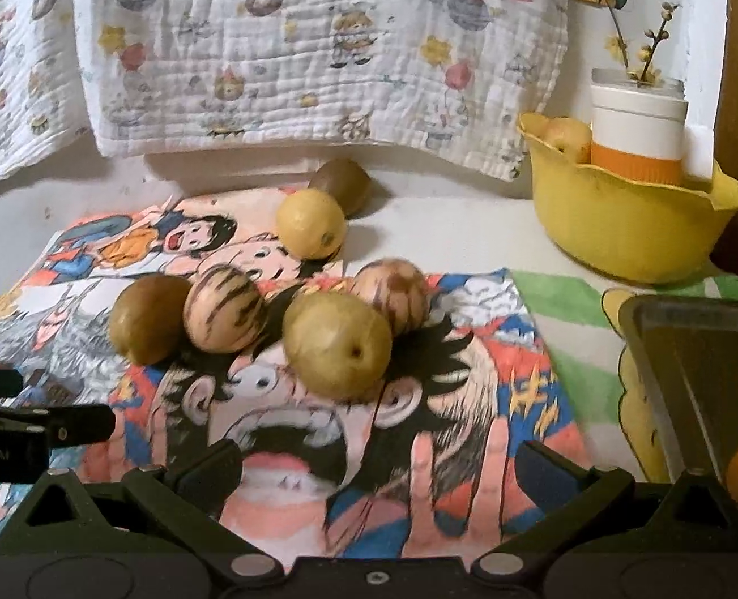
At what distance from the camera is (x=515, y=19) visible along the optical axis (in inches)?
11.64

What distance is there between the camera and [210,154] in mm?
403

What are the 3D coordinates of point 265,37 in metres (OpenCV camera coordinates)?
(-0.095, -0.242, 0.326)

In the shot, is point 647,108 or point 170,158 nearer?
point 647,108

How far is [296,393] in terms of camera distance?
22.3 centimetres

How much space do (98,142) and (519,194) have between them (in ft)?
1.435

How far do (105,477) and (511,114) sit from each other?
0.420 meters

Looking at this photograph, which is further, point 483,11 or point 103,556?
point 483,11

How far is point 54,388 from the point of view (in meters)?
0.224

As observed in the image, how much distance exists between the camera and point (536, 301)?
0.915 ft

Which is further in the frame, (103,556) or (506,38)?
(506,38)

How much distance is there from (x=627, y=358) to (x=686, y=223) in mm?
105

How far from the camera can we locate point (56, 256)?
14.92 inches

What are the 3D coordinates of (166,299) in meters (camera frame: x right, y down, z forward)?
(-0.123, -0.002, 0.235)

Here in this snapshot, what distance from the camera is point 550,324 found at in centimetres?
25.8

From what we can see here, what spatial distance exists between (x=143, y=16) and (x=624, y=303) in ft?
1.546

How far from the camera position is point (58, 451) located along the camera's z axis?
0.603 feet
